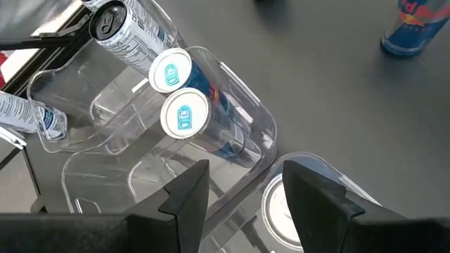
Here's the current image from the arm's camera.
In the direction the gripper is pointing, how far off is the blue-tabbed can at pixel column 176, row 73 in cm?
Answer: 14.6
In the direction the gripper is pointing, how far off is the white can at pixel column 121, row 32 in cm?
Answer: 18.0
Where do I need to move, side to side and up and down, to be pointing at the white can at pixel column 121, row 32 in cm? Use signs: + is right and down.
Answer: -12.8, -6.7
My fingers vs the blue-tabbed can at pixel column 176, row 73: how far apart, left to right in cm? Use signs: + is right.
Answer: -6.2
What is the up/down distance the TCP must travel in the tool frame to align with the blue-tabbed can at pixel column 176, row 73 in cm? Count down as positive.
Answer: -2.6
